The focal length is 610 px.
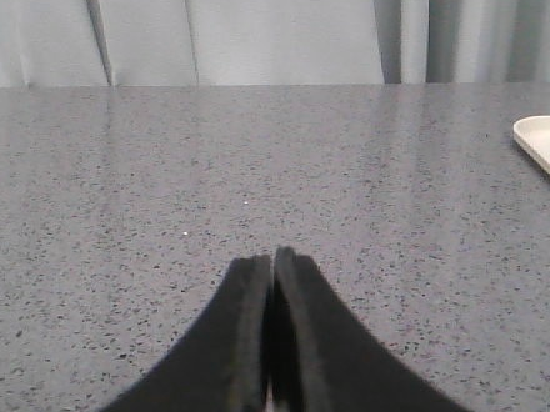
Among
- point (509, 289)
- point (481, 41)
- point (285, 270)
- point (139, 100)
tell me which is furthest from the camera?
point (481, 41)

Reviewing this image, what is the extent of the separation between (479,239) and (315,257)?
3.45 inches

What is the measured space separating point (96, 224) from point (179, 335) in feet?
0.361

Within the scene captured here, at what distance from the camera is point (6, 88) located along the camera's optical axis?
616mm

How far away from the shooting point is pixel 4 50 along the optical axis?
60.2 centimetres

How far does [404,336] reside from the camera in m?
0.254

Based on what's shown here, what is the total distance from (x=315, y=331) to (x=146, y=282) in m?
0.213

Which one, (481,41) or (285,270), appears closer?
(285,270)

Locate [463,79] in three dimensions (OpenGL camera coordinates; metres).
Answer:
(0.195, 0.132, -0.631)

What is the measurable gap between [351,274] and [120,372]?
0.378 ft

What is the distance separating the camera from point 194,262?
30.7 centimetres

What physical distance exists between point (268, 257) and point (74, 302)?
18.1 centimetres

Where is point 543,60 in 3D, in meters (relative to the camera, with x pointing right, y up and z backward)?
(0.274, 0.149, -0.622)

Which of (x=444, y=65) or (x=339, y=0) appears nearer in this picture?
(x=339, y=0)

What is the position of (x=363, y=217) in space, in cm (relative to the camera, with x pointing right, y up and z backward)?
(5.0, -0.7, -34.8)

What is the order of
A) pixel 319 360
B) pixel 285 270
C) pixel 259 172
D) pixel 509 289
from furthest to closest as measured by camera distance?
pixel 259 172 → pixel 509 289 → pixel 285 270 → pixel 319 360

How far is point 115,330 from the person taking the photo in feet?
0.853

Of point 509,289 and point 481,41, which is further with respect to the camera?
point 481,41

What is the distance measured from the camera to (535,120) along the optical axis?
1.508 feet

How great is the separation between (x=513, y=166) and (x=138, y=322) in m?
0.272

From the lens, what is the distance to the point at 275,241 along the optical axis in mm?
325

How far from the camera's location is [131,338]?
0.255 m

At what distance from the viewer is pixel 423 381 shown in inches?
3.02
